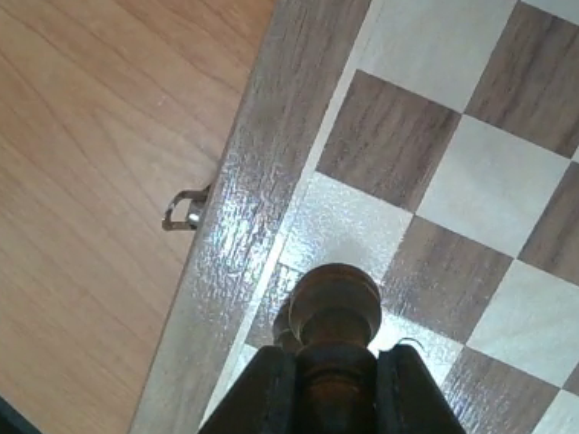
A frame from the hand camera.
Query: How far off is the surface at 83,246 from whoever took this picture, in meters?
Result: Approximately 0.221 m.
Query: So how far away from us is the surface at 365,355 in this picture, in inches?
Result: Approximately 3.6 in.
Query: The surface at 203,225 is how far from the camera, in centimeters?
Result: Approximately 17.8 cm.
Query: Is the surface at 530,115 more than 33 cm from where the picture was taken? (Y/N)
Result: N.
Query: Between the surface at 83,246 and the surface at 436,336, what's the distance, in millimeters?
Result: Approximately 127 mm.
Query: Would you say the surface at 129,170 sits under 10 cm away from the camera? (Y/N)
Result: N.
